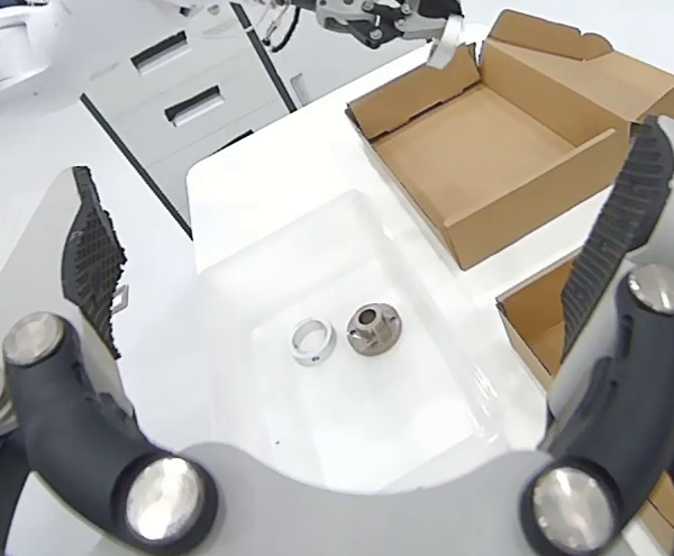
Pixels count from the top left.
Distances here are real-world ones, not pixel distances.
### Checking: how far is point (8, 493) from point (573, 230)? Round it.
Straight line: 55 cm.

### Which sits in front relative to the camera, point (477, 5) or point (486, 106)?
That would be point (486, 106).

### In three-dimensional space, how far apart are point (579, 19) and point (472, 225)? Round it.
Close to 199 cm.

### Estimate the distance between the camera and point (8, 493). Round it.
Somewhere near 8 cm.

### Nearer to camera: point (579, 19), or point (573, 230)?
point (573, 230)

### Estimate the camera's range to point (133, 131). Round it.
Maybe 112 cm.

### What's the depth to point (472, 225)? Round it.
Somewhere near 54 cm.

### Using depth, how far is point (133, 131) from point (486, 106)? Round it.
About 75 cm.

